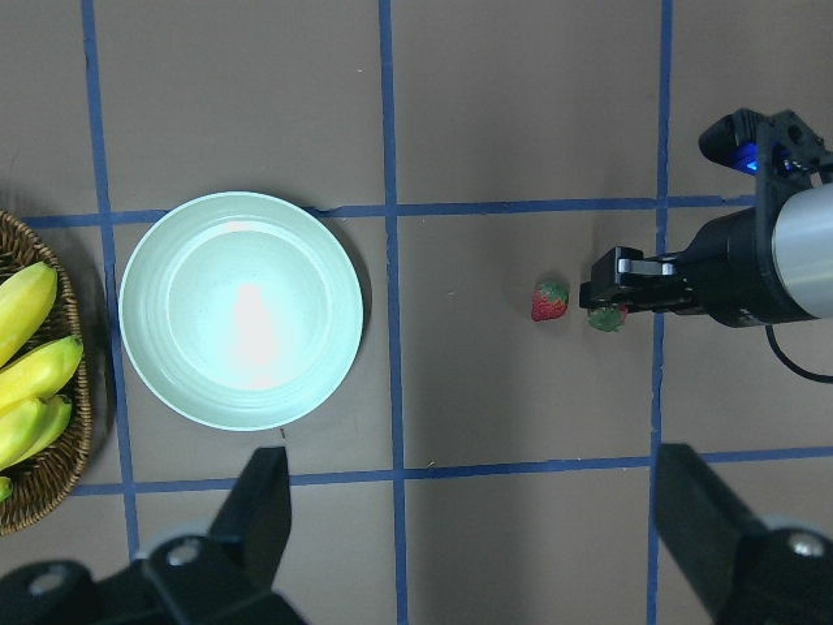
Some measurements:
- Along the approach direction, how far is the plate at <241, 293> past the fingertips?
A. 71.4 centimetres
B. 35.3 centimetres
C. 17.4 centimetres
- B. 35.3 centimetres
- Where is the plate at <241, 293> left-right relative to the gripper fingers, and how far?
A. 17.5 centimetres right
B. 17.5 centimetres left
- B. 17.5 centimetres left
